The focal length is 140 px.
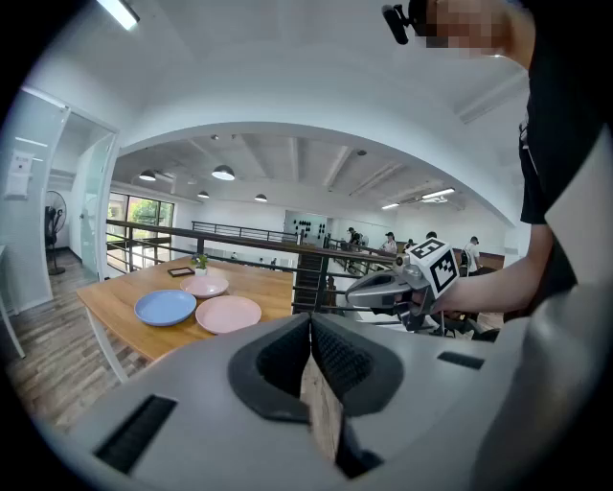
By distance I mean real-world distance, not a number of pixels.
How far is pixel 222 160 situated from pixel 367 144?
492.7 cm

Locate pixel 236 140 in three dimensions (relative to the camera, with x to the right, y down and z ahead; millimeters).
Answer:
(-1846, -2703, 3118)

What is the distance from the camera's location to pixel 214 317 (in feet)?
1.508

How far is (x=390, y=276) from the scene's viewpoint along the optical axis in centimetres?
24.0

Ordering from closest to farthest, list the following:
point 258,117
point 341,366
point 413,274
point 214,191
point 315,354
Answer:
point 341,366 < point 315,354 < point 413,274 < point 258,117 < point 214,191

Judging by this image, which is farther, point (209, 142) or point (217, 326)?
point (209, 142)

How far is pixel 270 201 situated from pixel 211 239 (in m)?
5.068

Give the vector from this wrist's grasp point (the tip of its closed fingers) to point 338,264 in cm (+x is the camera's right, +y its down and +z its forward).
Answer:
(108.5, 66.3, 469.2)

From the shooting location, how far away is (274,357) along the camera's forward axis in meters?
0.063

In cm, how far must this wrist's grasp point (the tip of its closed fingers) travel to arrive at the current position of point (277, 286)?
84.2

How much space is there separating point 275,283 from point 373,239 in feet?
20.529

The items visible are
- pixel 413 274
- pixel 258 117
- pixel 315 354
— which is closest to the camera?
pixel 315 354

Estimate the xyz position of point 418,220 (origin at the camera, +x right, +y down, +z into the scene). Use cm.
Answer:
(423.0, -87.2, 465.2)

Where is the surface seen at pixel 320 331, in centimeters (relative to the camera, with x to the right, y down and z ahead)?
(1.0, 6.1, 9.1)

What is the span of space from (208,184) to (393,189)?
7814mm

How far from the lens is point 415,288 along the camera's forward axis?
0.183 meters

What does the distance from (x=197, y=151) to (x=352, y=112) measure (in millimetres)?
4708

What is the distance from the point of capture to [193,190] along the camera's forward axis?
4838 mm

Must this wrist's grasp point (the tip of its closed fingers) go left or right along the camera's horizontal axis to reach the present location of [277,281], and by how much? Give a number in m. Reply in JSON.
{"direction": "left", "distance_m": 0.210}

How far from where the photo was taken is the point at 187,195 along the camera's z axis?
178.87 inches

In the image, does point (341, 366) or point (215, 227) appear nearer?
point (341, 366)

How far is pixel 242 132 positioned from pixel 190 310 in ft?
5.684

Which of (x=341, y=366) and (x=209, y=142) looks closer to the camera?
(x=341, y=366)

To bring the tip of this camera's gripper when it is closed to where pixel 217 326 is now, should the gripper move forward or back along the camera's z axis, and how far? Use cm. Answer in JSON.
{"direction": "forward", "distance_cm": 31.4}

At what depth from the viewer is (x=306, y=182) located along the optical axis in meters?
5.626

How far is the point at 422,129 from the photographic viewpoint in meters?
1.187

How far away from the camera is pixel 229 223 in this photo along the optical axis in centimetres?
603.7
